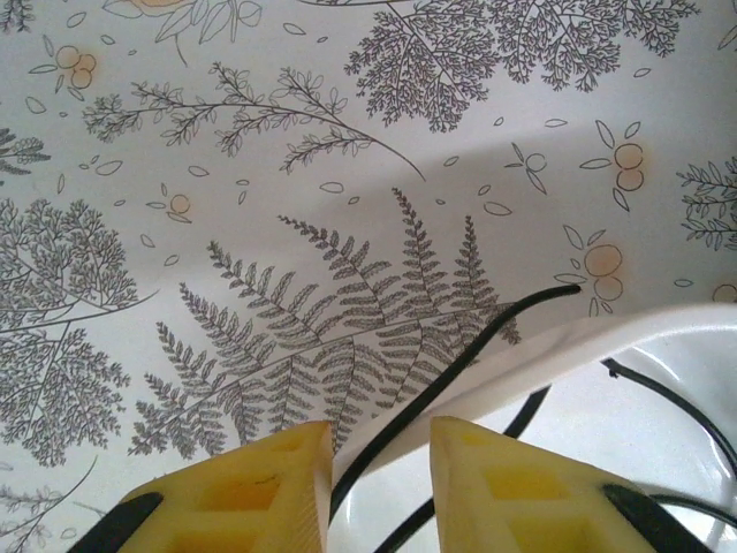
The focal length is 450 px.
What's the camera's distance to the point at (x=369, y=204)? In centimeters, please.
I'd say 16.3 cm.

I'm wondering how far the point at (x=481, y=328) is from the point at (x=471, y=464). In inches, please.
Somewhere around 3.7 in.

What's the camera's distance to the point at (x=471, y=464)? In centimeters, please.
Estimated at 7.0 cm.

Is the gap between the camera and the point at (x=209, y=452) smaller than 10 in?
yes

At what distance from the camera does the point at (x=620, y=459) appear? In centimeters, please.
Roughly 15.4 cm from the viewpoint.

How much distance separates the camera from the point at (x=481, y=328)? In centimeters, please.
It's roughly 16.1 cm from the lens.

